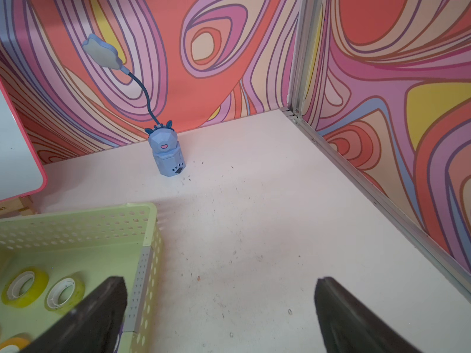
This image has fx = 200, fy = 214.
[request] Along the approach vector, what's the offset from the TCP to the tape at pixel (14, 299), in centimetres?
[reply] 11.5 centimetres
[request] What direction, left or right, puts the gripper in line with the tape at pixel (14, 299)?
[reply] left
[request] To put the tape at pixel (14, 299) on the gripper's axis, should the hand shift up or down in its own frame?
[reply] down
